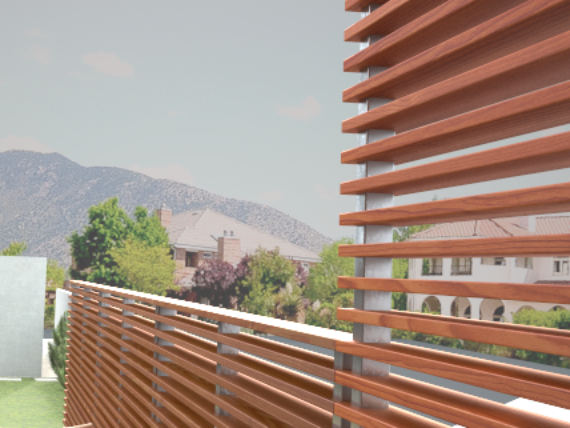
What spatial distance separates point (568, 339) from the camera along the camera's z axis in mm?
1990

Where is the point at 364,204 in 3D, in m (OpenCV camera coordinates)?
(0.21, -0.03, 3.18)

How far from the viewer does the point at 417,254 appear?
268 centimetres

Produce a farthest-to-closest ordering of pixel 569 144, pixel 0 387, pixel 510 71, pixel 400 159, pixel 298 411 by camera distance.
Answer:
pixel 0 387 > pixel 298 411 > pixel 400 159 > pixel 510 71 > pixel 569 144

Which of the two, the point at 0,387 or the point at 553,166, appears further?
the point at 0,387

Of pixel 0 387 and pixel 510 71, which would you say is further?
pixel 0 387

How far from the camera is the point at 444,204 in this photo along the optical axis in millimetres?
2535

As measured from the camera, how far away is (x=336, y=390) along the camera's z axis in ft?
11.0

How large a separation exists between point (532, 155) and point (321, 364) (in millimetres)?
1462

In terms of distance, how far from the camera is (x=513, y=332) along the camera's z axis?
2.19m

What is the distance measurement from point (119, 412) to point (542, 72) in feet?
21.6

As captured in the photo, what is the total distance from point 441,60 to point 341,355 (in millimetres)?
1028

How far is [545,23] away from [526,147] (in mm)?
246

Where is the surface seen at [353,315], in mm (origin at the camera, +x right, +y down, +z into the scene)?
(177, 264, 3113)

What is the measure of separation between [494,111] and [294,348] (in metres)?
1.99

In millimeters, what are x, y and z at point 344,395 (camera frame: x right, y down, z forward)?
(162, 502, 3310)

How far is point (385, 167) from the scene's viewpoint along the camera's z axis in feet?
10.5

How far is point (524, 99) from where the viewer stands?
218 centimetres

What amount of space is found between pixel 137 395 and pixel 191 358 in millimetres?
1572

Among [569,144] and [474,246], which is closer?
[569,144]

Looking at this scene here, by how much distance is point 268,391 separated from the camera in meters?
4.34

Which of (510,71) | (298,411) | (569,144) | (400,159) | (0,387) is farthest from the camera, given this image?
(0,387)

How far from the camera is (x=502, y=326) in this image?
2391 mm
